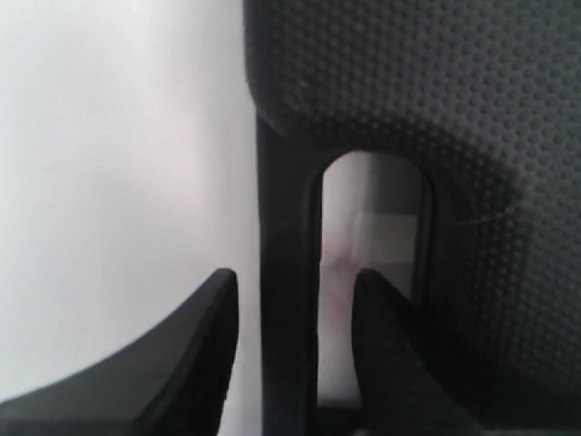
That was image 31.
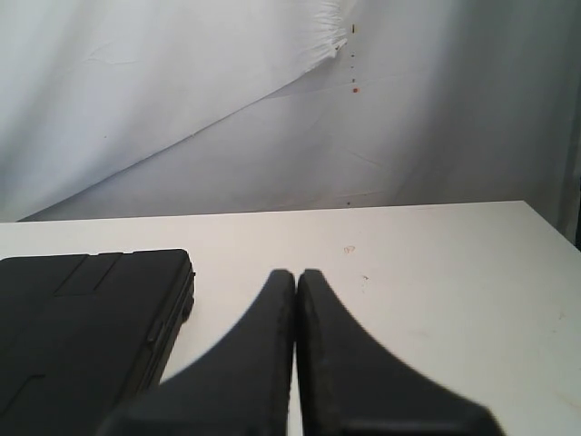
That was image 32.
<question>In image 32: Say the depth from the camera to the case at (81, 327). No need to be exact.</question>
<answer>around 15 inches</answer>
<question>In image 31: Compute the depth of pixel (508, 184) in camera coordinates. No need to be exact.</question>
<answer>around 3 inches</answer>
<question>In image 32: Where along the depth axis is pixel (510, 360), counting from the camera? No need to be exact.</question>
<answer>around 15 inches</answer>
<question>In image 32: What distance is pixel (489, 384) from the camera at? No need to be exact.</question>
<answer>around 15 inches</answer>
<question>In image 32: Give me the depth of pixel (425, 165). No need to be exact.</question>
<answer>around 38 inches</answer>
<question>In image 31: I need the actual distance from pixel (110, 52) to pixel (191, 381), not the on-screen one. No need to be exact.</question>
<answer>around 4 inches</answer>
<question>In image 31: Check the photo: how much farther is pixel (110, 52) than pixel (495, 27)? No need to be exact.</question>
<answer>around 3 inches</answer>
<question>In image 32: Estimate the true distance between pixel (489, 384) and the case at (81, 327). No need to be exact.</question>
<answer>around 13 inches</answer>
